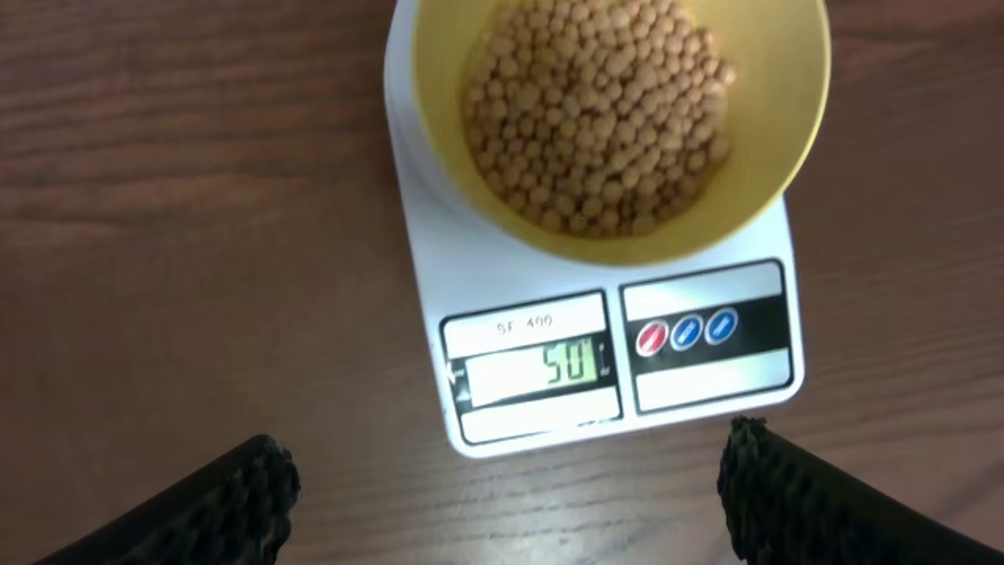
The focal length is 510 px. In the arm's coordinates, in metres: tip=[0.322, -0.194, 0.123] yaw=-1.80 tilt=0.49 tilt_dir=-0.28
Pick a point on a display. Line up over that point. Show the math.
Display: pixel (552, 366)
Going straight down, the gripper lands at: (496, 376)
Error right in the image ≈ 0.024 m
Error up in the image ≈ 0.004 m
Image right, in the arm's axes = (cos(yaw), sin(yaw)) = (cos(-1.80), sin(-1.80)) = (-0.227, -0.974)
Image up, in the arm's axes = (-sin(yaw), cos(yaw)) = (0.974, -0.227)
Move = error right × image right + error up × image up = 0.024 × (-0.227, -0.974) + 0.004 × (0.974, -0.227) = (-0.002, -0.024) m
Target = tip + move = (0.322, -0.194) + (-0.002, -0.024) = (0.320, -0.218) m
Distance to move = √((-0.002)² + (-0.024)²) = 0.024 m
Lined up before moving (within 0.02 m)? 0.024 ≥ 0.02, so no
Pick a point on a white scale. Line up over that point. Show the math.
White scale: pixel (584, 350)
Going straight down, the gripper lands at: (496, 376)
Error right in the image ≈ 0.037 m
Error up in the image ≈ 0.011 m
Image right, in the arm's axes = (cos(yaw), sin(yaw)) = (cos(-1.80), sin(-1.80)) = (-0.227, -0.974)
Image up, in the arm's axes = (-sin(yaw), cos(yaw)) = (0.974, -0.227)
Move = error right × image right + error up × image up = 0.037 × (-0.227, -0.974) + 0.011 × (0.974, -0.227) = (0.002, -0.039) m
Target = tip + move = (0.322, -0.194) + (0.002, -0.039) = (0.324, -0.233) m
Distance to move = √(0.002² + (-0.039)²) = 0.039 m
Lined up before moving (within 0.02 m)? 0.039 ≥ 0.02, so no
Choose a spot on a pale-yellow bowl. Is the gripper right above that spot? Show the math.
Pale-yellow bowl: pixel (772, 32)
Going straight down, the gripper lands at: (496, 376)
Error right in the image ≈ 0.086 m
Error up in the image ≈ 0.116 m
Image right, in the arm's axes = (cos(yaw), sin(yaw)) = (cos(-1.80), sin(-1.80)) = (-0.227, -0.974)
Image up, in the arm's axes = (-sin(yaw), cos(yaw)) = (0.974, -0.227)
Move = error right × image right + error up × image up = 0.086 × (-0.227, -0.974) + 0.116 × (0.974, -0.227) = (0.093, -0.110) m
Target = tip + move = (0.322, -0.194) + (0.093, -0.110) = (0.415, -0.304) m
Distance to move = √(0.093² + (-0.110)²) = 0.144 m
Lined up (within 0.02 m)? 0.144 ≥ 0.02, so no
